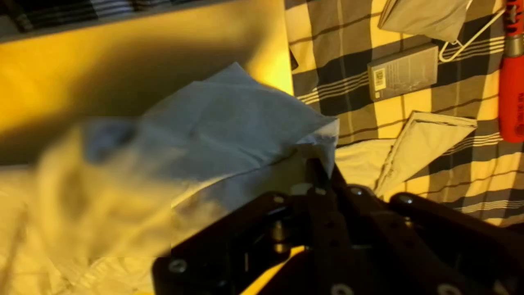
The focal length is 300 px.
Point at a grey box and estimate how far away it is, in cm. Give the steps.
Pixel: (403, 74)
Endpoints: (370, 81), (437, 63)
Apparent size = √((437 − 370)² + (81 − 63)²) = 69 px
Actual size ≈ 18.1 cm
Distance from the camera = focal length × actual size / apparent size = 300 × 18.1 / 69 = 78.7 cm
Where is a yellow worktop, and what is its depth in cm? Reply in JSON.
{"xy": [37, 66], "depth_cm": 28.8}
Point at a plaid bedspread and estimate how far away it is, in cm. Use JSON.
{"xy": [327, 41], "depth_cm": 72.5}
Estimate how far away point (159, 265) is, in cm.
8.5
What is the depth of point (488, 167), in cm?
100.9
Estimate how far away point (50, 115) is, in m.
0.316
